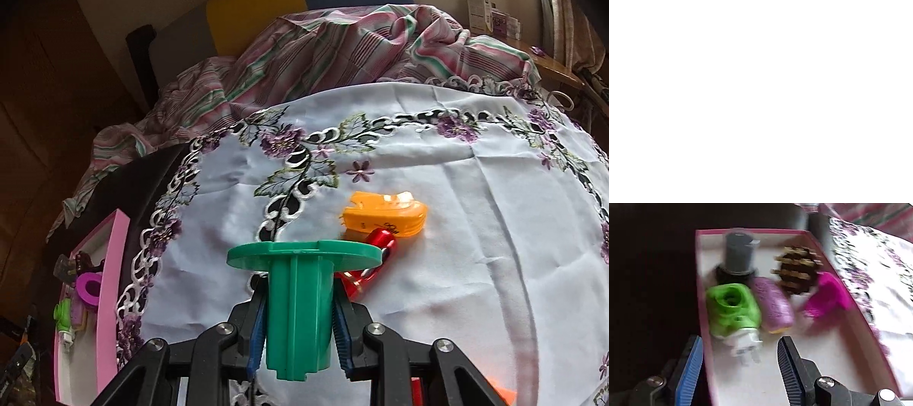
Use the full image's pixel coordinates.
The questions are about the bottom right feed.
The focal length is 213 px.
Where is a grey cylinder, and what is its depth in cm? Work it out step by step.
Location: (739, 254)
Opposite edges: (735, 275), (743, 230)
Size in the image = √((743 − 735)² + (275 − 230)²) = 46 px
Physical size ≈ 5.7 cm
Depth = focal length × physical size / size in the image = 213 × 5.7 / 46 = 26.4 cm
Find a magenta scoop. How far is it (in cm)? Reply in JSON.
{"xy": [826, 297], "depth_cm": 24.3}
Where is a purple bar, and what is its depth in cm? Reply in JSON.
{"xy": [774, 307], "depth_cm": 22.8}
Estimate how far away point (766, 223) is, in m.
0.425
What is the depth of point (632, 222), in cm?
37.6
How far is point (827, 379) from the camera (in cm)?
7.8
